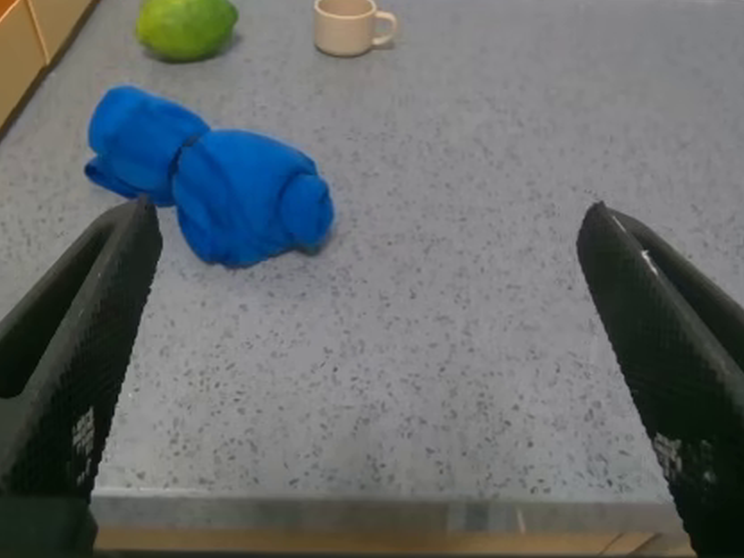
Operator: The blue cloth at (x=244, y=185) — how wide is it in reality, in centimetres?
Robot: 6.7 centimetres
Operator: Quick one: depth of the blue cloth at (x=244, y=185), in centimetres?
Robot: 32.1 centimetres
